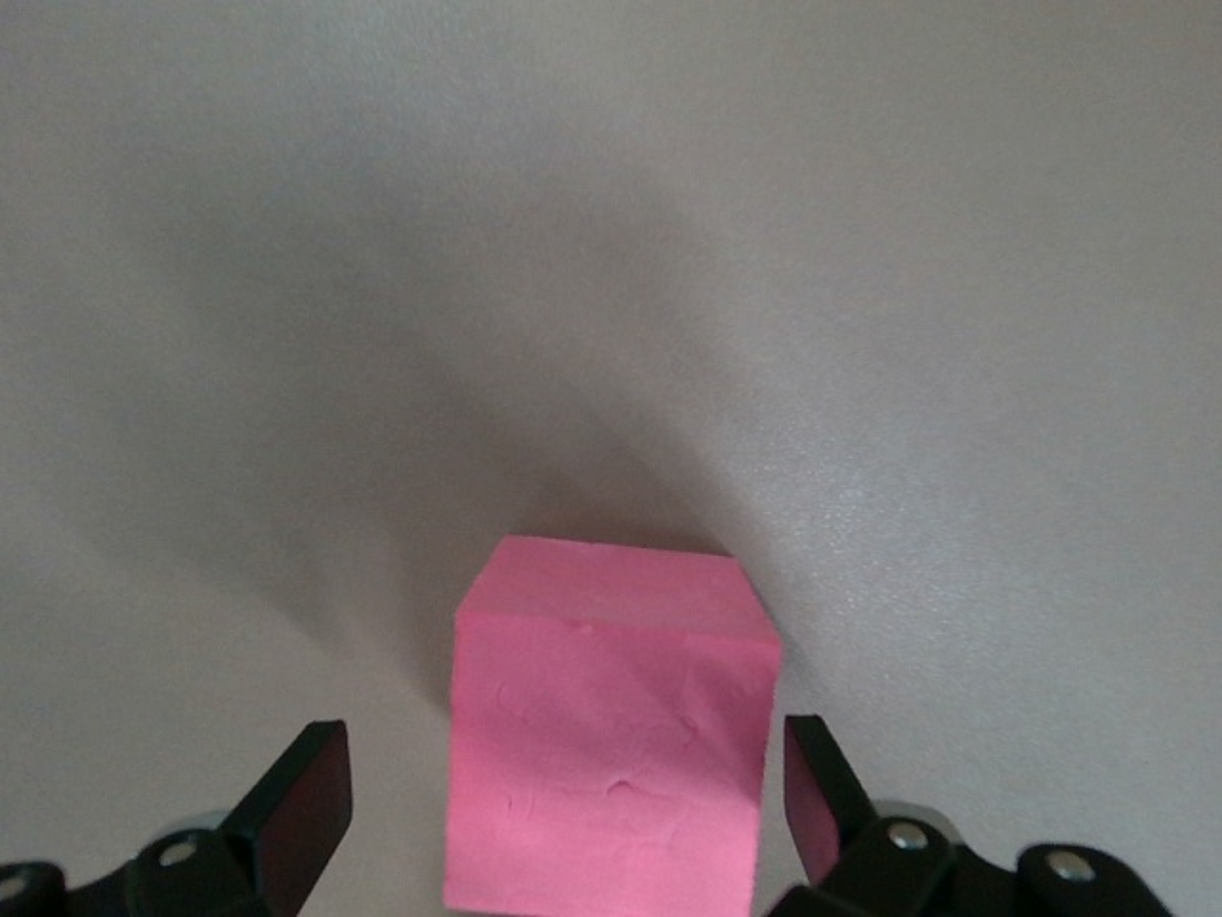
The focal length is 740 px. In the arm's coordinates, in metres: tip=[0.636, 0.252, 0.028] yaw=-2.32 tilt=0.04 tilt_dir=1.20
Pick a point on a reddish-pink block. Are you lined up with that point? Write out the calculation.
Reddish-pink block: at (613, 767)
Going straight down, the gripper lands at: (567, 730)
Offset right in the picture ~ 0.011 m
Offset up in the picture ~ 0.009 m, after correcting for the viewing angle (in raw pixels, the point is below the landing spot)
Picture right, in the arm's axes = (cos(yaw), sin(yaw)) = (cos(-2.32), sin(-2.32)) = (-0.681, -0.732)
Picture up, in the arm's axes = (-sin(yaw), cos(yaw)) = (0.732, -0.681)
Move = offset right * picture right + offset up * picture up = 0.011 * (-0.681, -0.732) + 0.009 * (0.732, -0.681) = (-0.001, -0.014) m
Target = tip + move = (0.636, 0.252) + (-0.001, -0.014) = (0.635, 0.238) m
Distance to move = sqrt((-0.001)**2 + (-0.014)**2) = 0.014 m
Lined up (within 0.02 m)? 0.014 < 0.02, so yes
